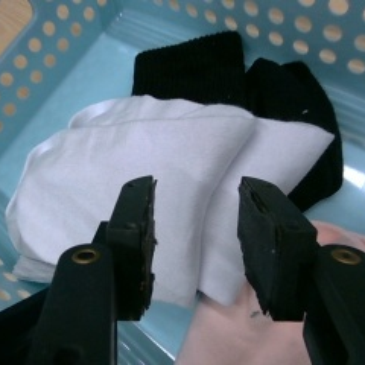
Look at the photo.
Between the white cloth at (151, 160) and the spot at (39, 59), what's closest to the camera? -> the white cloth at (151, 160)
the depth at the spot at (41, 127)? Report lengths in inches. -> 9.3 inches
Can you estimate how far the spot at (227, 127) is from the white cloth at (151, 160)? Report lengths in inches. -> 1.5 inches
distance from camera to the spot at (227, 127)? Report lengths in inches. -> 5.6 inches
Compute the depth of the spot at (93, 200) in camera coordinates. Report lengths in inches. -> 6.9 inches
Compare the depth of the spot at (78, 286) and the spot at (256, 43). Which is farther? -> the spot at (256, 43)
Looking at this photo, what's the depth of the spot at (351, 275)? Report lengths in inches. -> 2.5 inches
